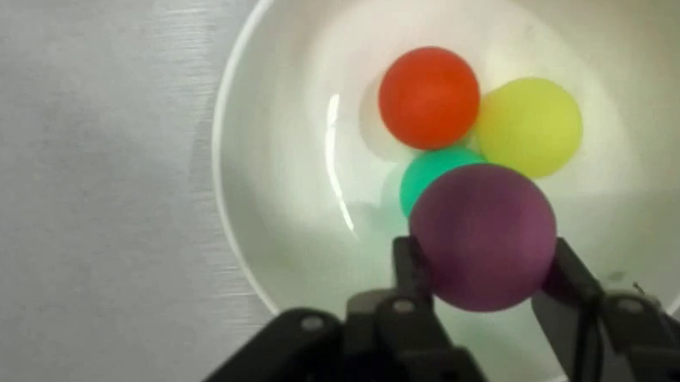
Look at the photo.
Input: With y measured upward from the image's bottom edge, which of the purple ball at 481,214 or the red ball at 428,99 comes first when sorting by y ascending?
Output: the purple ball
Input: Does the purple ball at 481,214 come after or before the image centre in a left-to-right scan?
Output: after
Input: If the photo were rotated 90 degrees clockwise, which would be further right: the purple ball at 481,214 or the red ball at 428,99?
Output: the red ball
